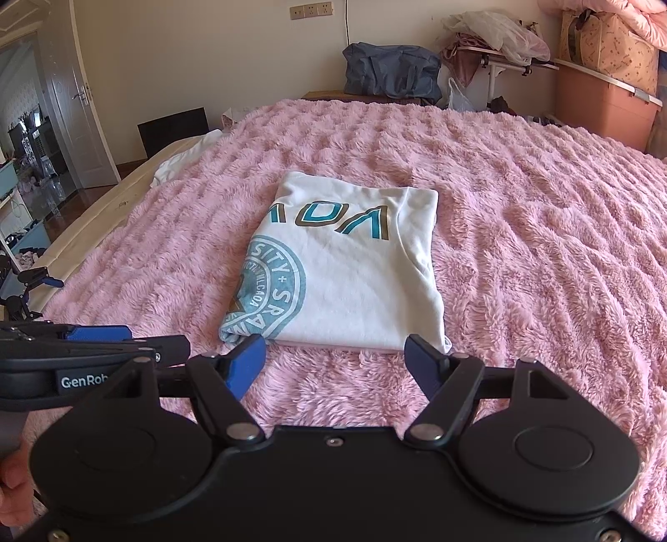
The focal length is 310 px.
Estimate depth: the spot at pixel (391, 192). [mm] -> 482 millimeters
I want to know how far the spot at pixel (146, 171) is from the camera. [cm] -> 96.2 centimeters
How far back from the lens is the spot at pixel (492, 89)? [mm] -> 1291 millimeters
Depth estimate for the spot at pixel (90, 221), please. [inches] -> 28.9 inches
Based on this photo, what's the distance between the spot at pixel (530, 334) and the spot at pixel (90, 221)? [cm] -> 109.4 centimeters
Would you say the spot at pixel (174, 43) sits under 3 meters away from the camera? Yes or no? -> yes
